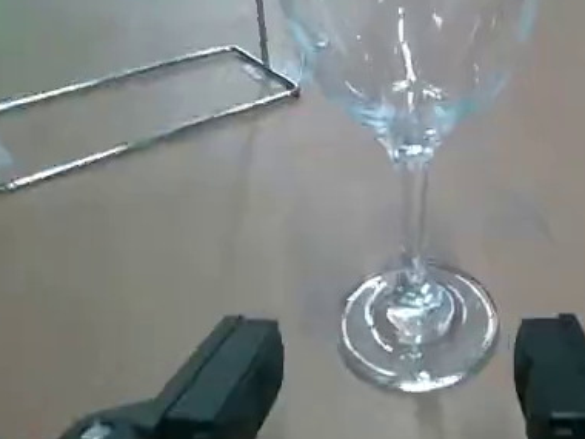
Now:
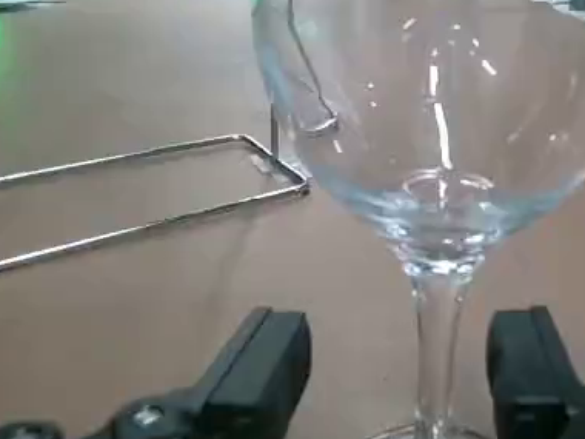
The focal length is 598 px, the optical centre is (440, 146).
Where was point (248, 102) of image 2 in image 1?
[231, 9]
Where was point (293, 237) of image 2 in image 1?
[291, 135]
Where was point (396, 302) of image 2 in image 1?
[380, 181]
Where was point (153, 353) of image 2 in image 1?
[198, 229]
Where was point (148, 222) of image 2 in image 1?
[167, 130]
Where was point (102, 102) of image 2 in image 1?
[92, 21]
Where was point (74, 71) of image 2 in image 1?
out of view
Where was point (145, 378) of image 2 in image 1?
[197, 246]
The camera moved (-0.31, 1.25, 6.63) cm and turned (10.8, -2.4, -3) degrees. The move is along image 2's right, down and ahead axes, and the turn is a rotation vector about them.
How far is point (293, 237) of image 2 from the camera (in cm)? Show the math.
In image 1: (291, 135)
Lens distortion: small
Without the rotation = (291, 135) rotated by (-10.8, 2.4, 3) degrees = (313, 241)
Shift in x = 313 - 293 = 20 px
Pixels from centre = 313 - 440 = -127 px
Depth = (focal length * move right - pixels from centre * move ahead) / shift = (598 * (-0.31) - (-127) * 6.63) / 20 = (-185.38 - (-842.01)) / 20 = 656.63 / 20 = 32.8 cm
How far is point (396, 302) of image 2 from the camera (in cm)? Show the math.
In image 1: (380, 181)
Lens distortion: small
Without the rotation = (380, 181) rotated by (-10.8, 2.4, 3) degrees = (399, 294)
Shift in y = 294 - 302 = -8 px, too small to triangulate
Depth: about 27.1 cm
